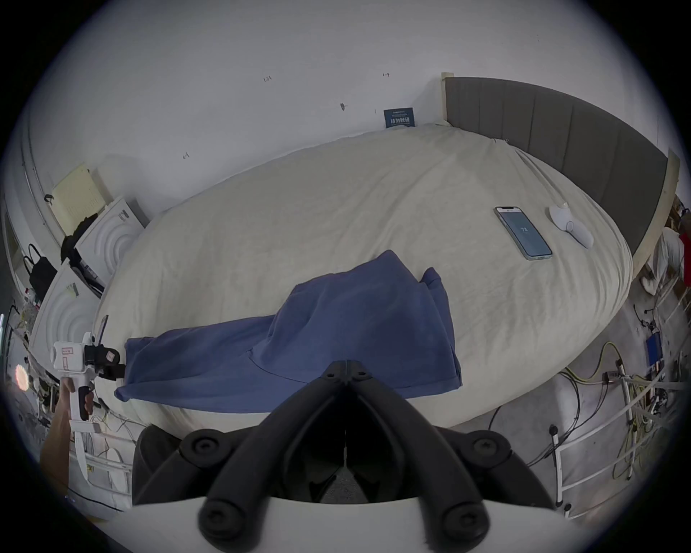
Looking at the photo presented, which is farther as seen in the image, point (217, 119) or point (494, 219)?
point (217, 119)

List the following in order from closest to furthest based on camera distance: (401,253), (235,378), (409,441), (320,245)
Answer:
(409,441), (235,378), (401,253), (320,245)

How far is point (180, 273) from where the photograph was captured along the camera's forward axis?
0.425m

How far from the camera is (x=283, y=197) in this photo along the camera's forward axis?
53.0 cm

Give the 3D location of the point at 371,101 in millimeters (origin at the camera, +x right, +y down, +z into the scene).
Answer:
(142, -960, 843)

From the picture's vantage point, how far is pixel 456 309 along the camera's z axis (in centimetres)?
23.8

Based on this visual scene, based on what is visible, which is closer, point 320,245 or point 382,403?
point 382,403

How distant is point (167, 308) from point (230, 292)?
208mm

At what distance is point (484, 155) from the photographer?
0.483 m

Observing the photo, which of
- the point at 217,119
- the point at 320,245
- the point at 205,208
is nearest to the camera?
the point at 320,245

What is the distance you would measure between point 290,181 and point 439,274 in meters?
0.541

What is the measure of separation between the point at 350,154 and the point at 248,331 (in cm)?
67.2

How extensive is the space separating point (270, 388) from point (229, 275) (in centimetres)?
24.9

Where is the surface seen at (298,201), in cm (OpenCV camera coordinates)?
(-12.0, -19.1, 49.1)

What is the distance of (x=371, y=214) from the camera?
0.392 metres

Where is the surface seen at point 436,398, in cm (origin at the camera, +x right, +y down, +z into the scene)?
(10.0, 13.4, 18.5)

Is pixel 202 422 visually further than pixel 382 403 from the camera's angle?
Yes

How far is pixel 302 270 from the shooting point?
336 mm

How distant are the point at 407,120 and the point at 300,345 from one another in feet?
4.215

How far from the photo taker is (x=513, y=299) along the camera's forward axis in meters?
0.225

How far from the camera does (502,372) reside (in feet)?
0.585

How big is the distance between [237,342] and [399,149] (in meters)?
0.730

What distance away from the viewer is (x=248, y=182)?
0.737 meters
